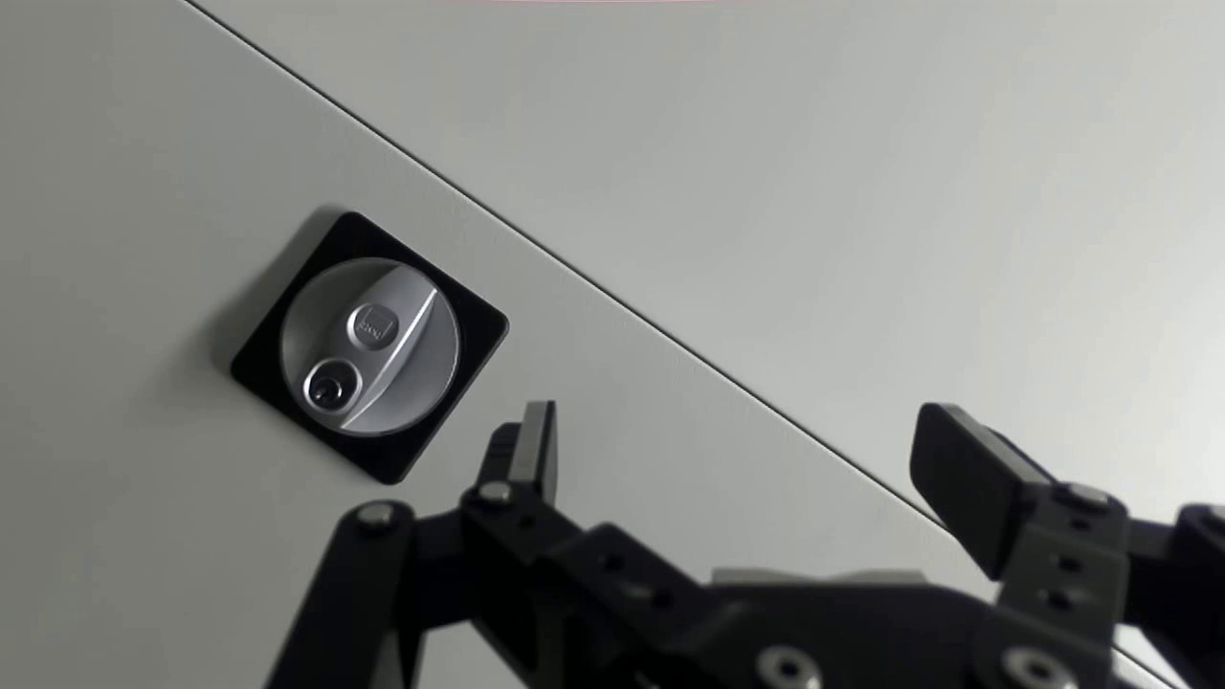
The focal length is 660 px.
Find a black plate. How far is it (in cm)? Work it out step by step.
Location: (474, 321)
Edge pixels: (309, 431), (428, 262)
Size in the image = √((428 − 309)² + (431 − 262)²) = 207 px
True size ≈ 8.9 cm
Distance = focal length × true size ÷ size in the image = 660 × 8.9 ÷ 207 = 28.4 cm
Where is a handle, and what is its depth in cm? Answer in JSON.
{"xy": [373, 346], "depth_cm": 27.5}
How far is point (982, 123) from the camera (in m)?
0.329
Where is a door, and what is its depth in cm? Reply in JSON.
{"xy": [124, 536], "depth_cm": 27.5}
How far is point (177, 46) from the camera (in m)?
0.306
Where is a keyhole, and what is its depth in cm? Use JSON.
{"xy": [331, 388], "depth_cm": 27.1}
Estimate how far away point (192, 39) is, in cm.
30.8
